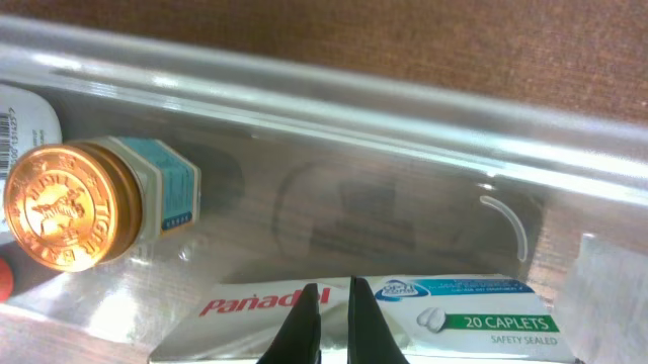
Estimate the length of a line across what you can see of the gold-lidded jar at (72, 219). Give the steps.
Physical size ≈ 3.9 cm
Opposite edges: (72, 144), (72, 270)
Size in pixels = 270 - 144 = 126 px
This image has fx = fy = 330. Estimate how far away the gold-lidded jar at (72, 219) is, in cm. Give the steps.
Distance = focal length * physical size / size in pixels = 330 * 3.9 / 126 = 10.2 cm
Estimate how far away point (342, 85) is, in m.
0.138
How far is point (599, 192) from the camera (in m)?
0.130
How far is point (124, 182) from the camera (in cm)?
10.0
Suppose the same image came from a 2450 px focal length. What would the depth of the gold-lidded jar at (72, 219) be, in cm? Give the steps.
Distance = focal length * physical size / size in pixels = 2450 * 3.9 / 126 = 75.8 cm
